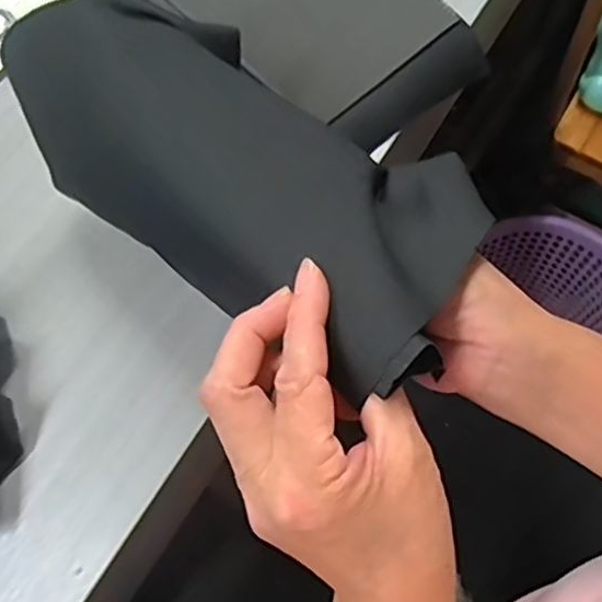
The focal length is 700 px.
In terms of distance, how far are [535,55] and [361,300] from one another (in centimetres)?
88.1

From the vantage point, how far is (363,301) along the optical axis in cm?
28.1

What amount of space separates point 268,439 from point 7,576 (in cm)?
25.2

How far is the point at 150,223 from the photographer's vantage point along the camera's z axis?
34.8 centimetres

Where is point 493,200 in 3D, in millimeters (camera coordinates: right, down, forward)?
(275, -143, 999)

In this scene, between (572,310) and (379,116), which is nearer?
(379,116)

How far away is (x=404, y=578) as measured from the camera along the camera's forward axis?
10.23 inches

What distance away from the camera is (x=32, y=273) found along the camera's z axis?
48.4cm

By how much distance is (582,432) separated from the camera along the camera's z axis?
0.331 m

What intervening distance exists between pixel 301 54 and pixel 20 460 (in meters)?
0.348

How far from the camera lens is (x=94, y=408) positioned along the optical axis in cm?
45.6

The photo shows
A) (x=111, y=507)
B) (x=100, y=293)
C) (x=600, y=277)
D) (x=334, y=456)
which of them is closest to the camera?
(x=334, y=456)

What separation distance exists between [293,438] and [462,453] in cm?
30.4

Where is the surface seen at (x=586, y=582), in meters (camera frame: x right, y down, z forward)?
(0.171, 0.169, 0.414)

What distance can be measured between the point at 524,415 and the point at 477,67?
1.095ft

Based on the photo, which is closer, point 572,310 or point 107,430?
point 107,430

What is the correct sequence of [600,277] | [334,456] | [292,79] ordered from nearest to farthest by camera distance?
[334,456]
[292,79]
[600,277]

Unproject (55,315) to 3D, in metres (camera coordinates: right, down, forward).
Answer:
(-0.166, 0.010, 0.476)

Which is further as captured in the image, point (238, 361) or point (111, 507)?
point (111, 507)

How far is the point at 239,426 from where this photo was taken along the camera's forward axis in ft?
0.833

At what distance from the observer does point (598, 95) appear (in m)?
0.859

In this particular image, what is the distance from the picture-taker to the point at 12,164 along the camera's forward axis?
1.648 ft

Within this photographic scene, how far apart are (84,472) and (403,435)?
0.251 m
